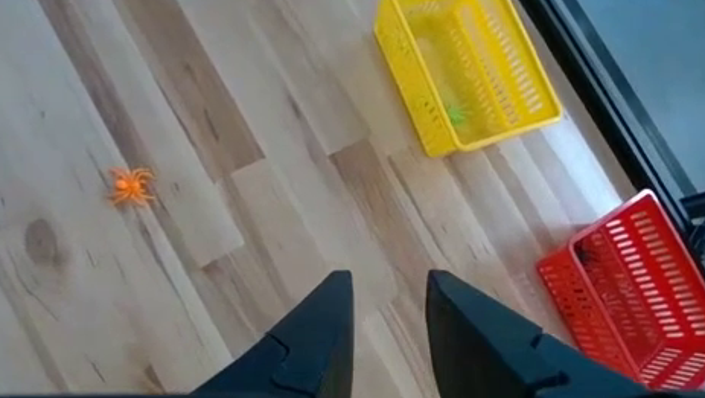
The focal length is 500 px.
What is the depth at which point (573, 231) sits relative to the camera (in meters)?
0.448

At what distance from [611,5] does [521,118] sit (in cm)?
193.2

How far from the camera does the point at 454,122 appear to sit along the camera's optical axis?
17.03 inches

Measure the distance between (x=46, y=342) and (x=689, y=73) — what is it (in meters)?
2.416

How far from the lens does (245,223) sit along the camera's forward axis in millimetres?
346

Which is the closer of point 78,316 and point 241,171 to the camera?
point 78,316

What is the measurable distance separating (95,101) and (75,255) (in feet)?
0.344

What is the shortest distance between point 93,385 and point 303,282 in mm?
143

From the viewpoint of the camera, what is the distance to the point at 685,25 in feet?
6.961

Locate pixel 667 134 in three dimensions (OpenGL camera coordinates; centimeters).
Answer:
(119.8, 24.3, -187.6)

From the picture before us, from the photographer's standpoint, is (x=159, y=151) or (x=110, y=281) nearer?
(x=110, y=281)

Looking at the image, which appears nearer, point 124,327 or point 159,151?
point 124,327

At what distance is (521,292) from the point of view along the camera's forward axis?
411 mm

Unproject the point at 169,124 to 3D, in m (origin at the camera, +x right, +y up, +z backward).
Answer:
(-0.128, 0.052, -0.346)

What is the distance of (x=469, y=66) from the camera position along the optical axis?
45.3cm

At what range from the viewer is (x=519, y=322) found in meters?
0.079

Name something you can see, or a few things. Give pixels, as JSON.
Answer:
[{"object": "yellow mesh basket", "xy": [465, 55]}]

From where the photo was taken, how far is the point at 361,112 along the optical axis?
15.90 inches
